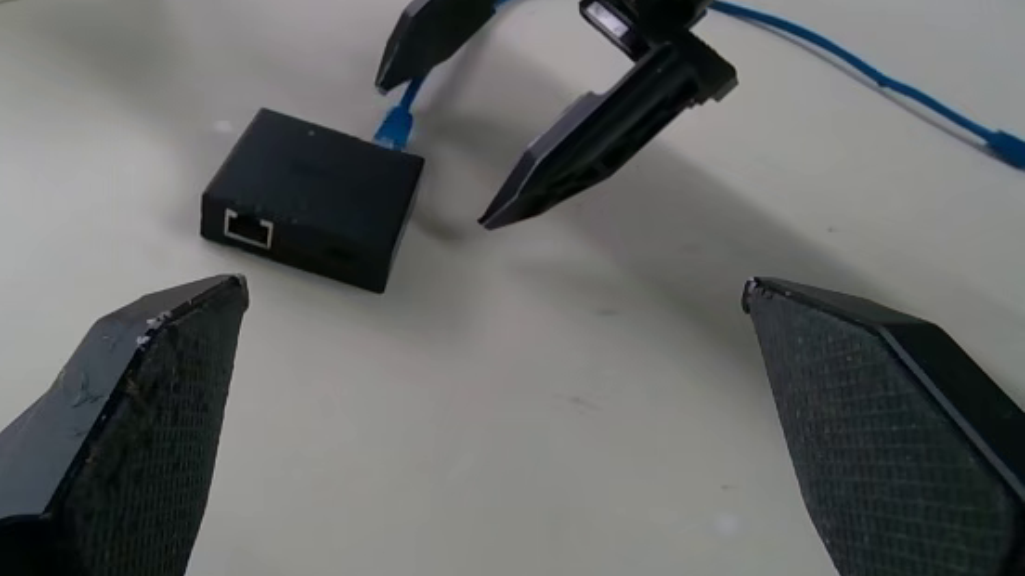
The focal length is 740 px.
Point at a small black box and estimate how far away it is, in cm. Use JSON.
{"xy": [312, 197], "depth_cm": 20.7}
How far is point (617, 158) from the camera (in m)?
0.215
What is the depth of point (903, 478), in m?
0.069
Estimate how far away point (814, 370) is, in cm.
8.4
